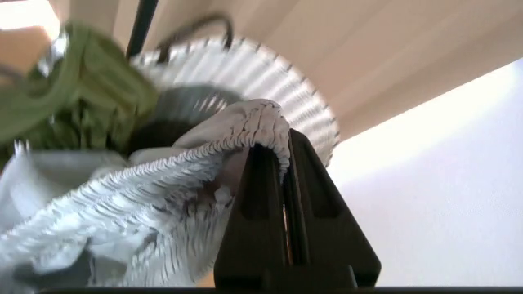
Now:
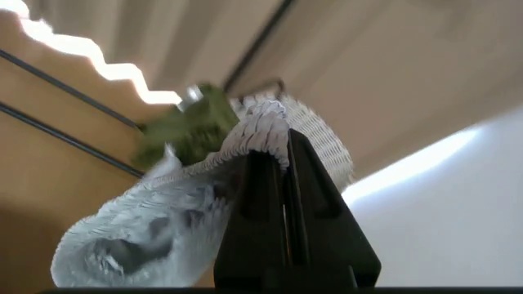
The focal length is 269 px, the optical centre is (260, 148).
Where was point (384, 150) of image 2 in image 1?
[377, 101]
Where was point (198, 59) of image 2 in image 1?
out of view
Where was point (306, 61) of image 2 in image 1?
out of view
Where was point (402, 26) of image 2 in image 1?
out of view
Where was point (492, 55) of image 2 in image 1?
out of view
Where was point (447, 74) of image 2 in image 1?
out of view
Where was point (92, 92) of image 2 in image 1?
out of view
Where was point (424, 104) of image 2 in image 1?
[435, 41]
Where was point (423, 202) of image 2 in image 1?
[421, 167]
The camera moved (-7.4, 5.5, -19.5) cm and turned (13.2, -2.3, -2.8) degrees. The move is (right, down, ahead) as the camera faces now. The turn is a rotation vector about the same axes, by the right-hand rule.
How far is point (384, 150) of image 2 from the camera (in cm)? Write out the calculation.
Match in image 1: (377, 101)
Lens distortion: small
With the camera's turn undone = (377, 101) rotated by (-13.2, 2.3, 2.8) degrees = (389, 169)
Parallax in y = 169 − 150 = 19 px
Pixels from centre = 169 − 148 = 21 px
Depth = (focal length × move down − pixels from centre × move ahead) ÷ parallax = (269 × 5.5 − 21 × (-19.5)) ÷ 19 = (1479.5 − (-409.5)) ÷ 19 = 1889 ÷ 19 = 99.4 cm
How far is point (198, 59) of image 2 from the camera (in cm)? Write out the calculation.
Match in image 1: out of view, so can't triangulate
Depth by eye ≈ 91.0 cm
